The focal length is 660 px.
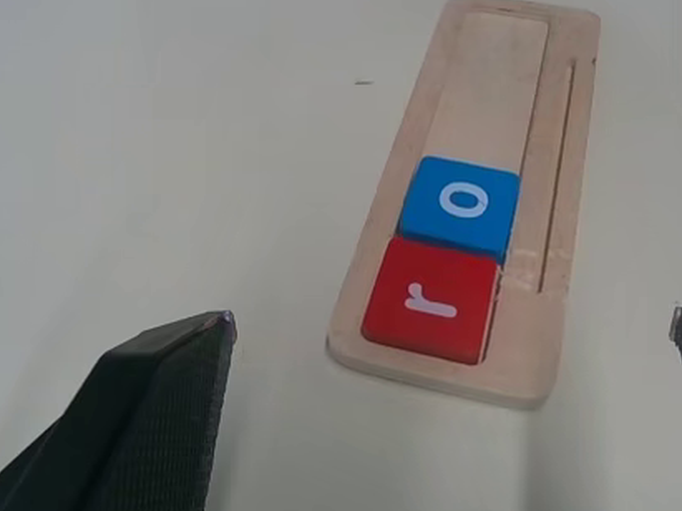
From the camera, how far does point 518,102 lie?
20.4 cm

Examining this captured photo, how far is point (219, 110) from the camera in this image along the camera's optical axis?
0.709ft

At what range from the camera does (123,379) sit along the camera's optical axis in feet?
0.251

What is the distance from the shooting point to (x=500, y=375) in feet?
0.479

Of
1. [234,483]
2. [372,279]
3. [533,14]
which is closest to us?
[234,483]

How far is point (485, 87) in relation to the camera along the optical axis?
0.689ft

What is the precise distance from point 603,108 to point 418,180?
0.246 feet

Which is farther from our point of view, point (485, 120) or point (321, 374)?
point (485, 120)

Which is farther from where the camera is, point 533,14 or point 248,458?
point 533,14

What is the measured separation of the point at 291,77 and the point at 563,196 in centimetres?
10.1

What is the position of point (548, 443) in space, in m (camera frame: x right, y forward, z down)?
(0.046, 0.142, 0.042)

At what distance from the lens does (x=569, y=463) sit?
0.139m

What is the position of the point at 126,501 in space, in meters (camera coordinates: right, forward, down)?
(-0.022, 0.069, 0.025)

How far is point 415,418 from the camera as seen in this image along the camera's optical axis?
0.147 metres

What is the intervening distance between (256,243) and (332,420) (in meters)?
0.057

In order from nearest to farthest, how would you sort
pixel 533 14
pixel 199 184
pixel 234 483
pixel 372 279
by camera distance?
pixel 234 483 → pixel 372 279 → pixel 199 184 → pixel 533 14

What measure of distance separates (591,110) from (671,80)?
0.035m

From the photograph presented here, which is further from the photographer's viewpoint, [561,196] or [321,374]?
[561,196]

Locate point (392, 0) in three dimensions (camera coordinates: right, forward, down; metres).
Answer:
(0.020, 0.249, -0.097)

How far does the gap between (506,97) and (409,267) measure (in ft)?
0.259

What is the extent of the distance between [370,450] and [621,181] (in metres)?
0.109

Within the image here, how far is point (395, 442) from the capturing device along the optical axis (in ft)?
0.473

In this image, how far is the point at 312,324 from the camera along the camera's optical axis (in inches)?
6.47
